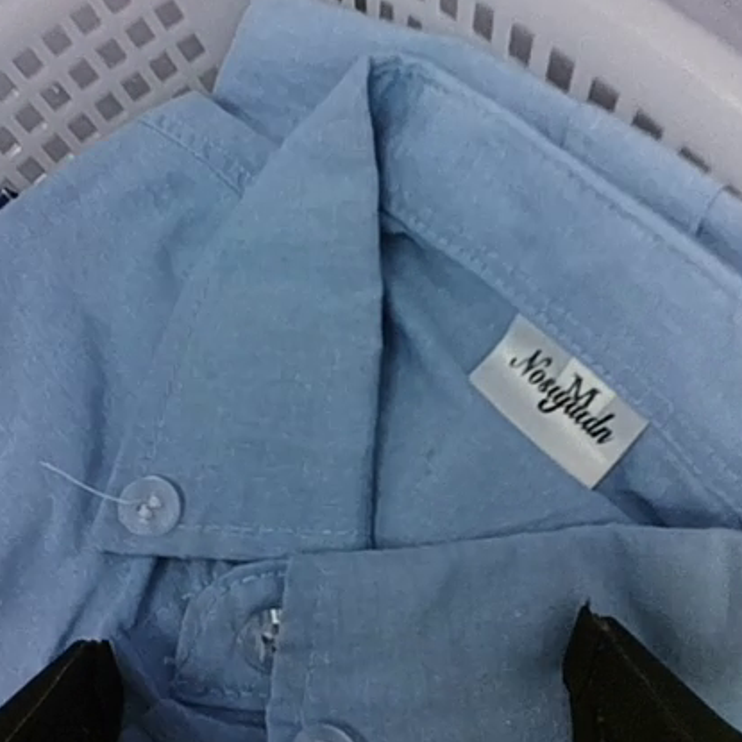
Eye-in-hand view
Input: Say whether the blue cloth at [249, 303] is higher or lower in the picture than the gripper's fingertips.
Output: The blue cloth at [249, 303] is higher in the picture.
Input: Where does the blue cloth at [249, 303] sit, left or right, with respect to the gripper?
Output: Should be left.
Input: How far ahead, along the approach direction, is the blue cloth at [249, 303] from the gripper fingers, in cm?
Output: 5.0 centimetres or so.
